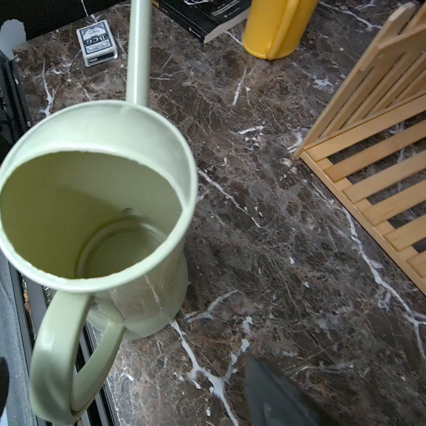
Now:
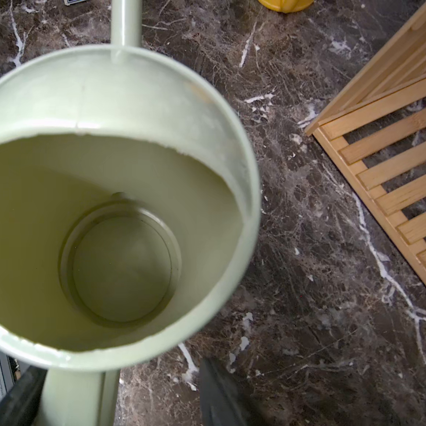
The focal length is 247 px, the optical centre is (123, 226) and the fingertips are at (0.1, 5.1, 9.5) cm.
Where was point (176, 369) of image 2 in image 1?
[181, 368]
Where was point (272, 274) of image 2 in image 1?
[269, 282]
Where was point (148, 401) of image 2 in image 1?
[156, 397]
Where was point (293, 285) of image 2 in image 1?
[290, 291]
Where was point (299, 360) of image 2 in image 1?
[299, 362]
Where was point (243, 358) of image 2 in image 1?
[244, 359]
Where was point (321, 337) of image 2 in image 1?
[320, 340]
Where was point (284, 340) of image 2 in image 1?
[283, 342]
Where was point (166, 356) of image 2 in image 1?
[171, 355]
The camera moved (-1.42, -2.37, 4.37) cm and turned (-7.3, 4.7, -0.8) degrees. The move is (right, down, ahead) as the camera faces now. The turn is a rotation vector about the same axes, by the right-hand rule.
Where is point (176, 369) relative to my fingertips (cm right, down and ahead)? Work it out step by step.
In image 1: (181, 368)
Lens distortion: small
Corrected for the turn = (181, 368) rotated by (7.3, -4.7, 0.8) degrees = (156, 328)
Shift in y = 328 − 369 = -41 px
Pixels from centre = 328 − 226 = 102 px
Depth = (focal length × move down − pixels from centre × move ahead) / shift = (247 × (-2.37) − 102 × 4.37) / (-41) = (-585.39 − 445.74) / (-41) = -1031.13 / (-41) = 25.1 cm
Right of the camera ≈ 5.4 cm
Down from the camera ≈ 13.5 cm
From the fingertips = (right, down, depth) − fingertips = (5.4, 13.5, 25.1) − (0.1, 5.1, 9.5) = (5.3, 8.4, 15.6) cm
Is that point where the fingertips would close? no
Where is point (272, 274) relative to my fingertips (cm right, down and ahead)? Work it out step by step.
In image 1: (269, 282)
Lens distortion: small
Corrected for the turn = (269, 282) rotated by (7.3, -4.7, 0.8) degrees = (240, 250)
Shift in x = 240 − 272 = -32 px
Pixels from centre = 240 − 123 = 117 px
Depth = (focal length × move right − pixels from centre × move ahead) / shift = (247 × (-1.42) − 117 × 4.37) / (-32) = (-350.74 − 511.29) / (-32) = -862.03 / (-32) = 26.9 cm
Right of the camera ≈ 16.3 cm
Down from the camera ≈ 4.9 cm
From the fingertips = (right, down, depth) − fingertips = (16.3, 4.9, 26.9) − (0.1, 5.1, 9.5) = (16.2, -0.2, 17.4) cm
Is that point where the fingertips would close? no
